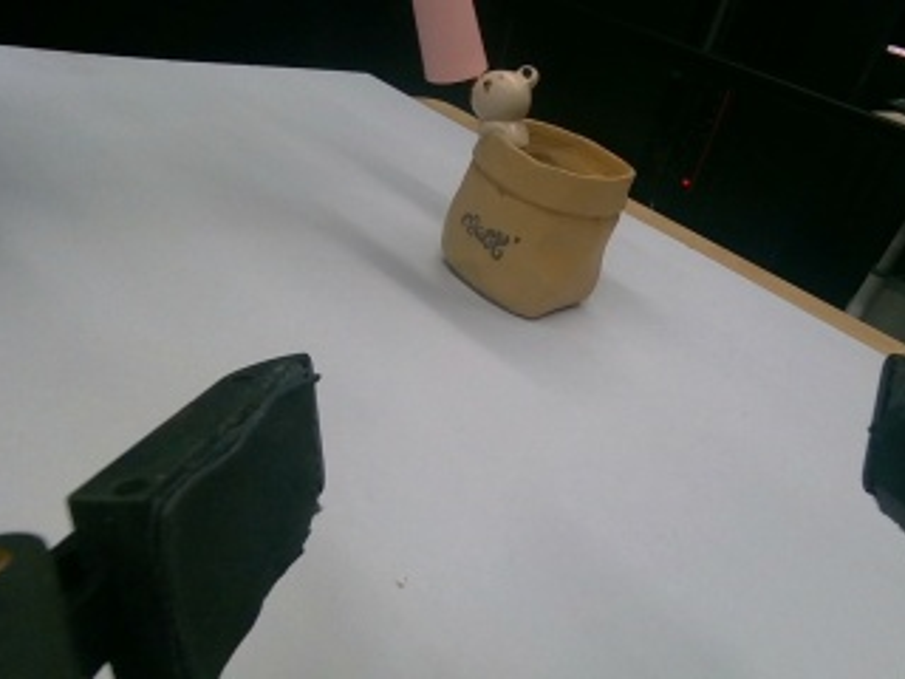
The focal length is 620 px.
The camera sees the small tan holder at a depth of 11 in.
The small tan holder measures 3 in across.
